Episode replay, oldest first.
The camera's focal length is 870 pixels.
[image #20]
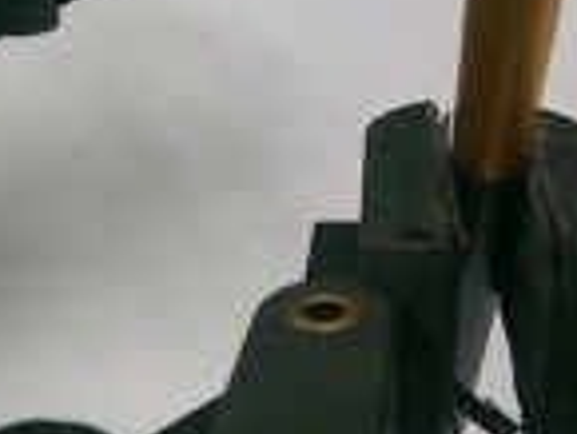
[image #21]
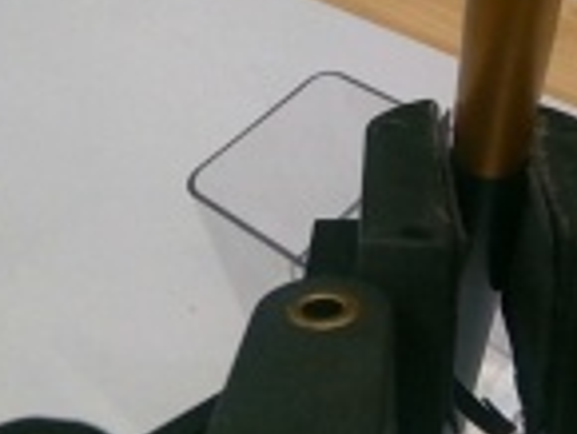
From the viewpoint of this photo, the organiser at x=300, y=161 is 10.6 in away.
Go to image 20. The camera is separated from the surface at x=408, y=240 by 3.1 in.
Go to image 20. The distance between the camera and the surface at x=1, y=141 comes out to 17.8 in.
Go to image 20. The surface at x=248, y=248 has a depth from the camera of 13.2 in.
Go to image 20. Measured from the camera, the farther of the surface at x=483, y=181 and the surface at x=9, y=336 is the surface at x=9, y=336.
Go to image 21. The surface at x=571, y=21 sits 17.6 in from the camera.
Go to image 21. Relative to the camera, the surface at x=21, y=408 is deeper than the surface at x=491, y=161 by 9.6 in.
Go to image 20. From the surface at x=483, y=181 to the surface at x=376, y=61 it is 12.2 in.
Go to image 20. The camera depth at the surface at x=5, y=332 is 13.8 in.
